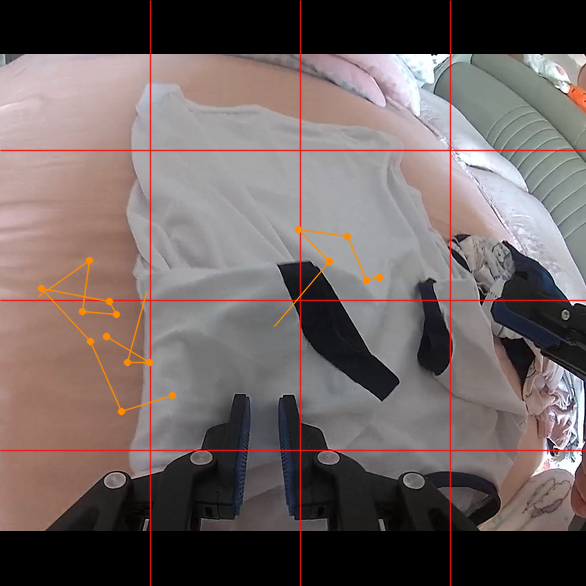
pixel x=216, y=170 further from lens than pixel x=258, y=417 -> yes
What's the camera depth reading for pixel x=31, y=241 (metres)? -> 0.130 meters
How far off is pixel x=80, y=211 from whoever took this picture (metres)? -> 0.155 meters
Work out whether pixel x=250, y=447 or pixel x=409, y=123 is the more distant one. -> pixel x=409, y=123
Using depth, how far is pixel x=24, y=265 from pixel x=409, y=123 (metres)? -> 0.812 meters
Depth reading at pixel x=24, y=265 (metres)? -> 0.121 meters
